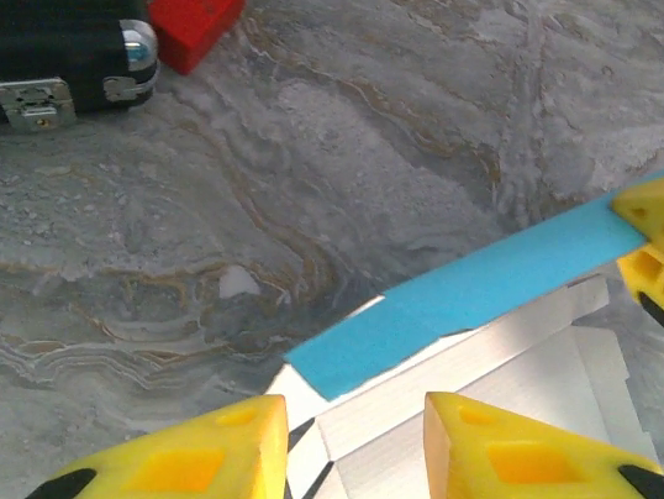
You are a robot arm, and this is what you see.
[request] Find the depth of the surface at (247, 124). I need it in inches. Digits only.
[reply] 11.2
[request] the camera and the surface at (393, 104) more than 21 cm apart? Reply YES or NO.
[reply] YES
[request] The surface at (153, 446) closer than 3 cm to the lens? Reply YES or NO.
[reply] NO
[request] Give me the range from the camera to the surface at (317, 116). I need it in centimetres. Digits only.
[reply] 30.1
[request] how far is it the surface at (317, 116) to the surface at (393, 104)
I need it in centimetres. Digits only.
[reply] 5.7
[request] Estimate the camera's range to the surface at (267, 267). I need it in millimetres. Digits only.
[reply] 271
